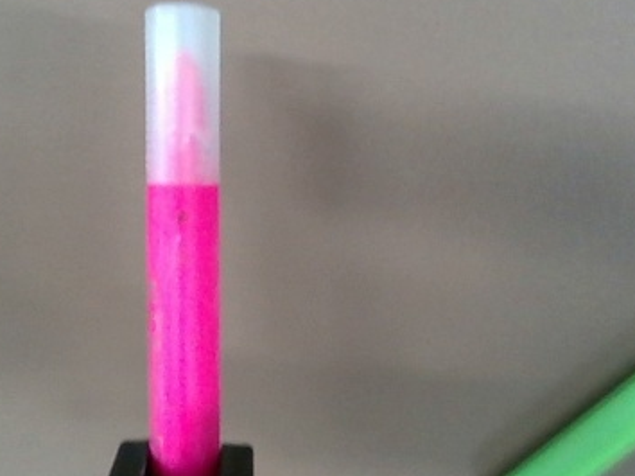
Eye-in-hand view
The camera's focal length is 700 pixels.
<question>If I'm looking through this camera, how far away is the surface at (169, 336)? Reply in plain English.</question>
<answer>Estimated at 13.9 cm.</answer>
<question>What is the distance between the surface at (43, 137) and the surface at (241, 76), measured point to point? Reply in plain English.</question>
<answer>Approximately 6.5 cm.</answer>
<question>how far the surface at (418, 193) from the surface at (623, 243)
Reply in plain English.</question>
<answer>About 6.5 cm apart.</answer>
<question>farther from camera: the surface at (623, 243) or the surface at (162, 424)? Reply in plain English.</question>
<answer>the surface at (623, 243)</answer>
<question>What's the length of the vector from the surface at (336, 379) to the surface at (169, 336)? Reply in plain English.</question>
<answer>Approximately 11.1 cm.</answer>
<question>How far into the scene is the surface at (43, 137), counting from the camera? Reply in plain English.</question>
<answer>20.9 cm or so.</answer>
<question>Can you tell me whether the surface at (336, 379) or the surface at (241, 76) is closer to the camera? Reply in plain English.</question>
<answer>The surface at (241, 76) sits closer.</answer>
<question>Give me the range from the camera to the surface at (418, 193). Reply in plain English.</question>
<answer>About 21.8 cm.</answer>
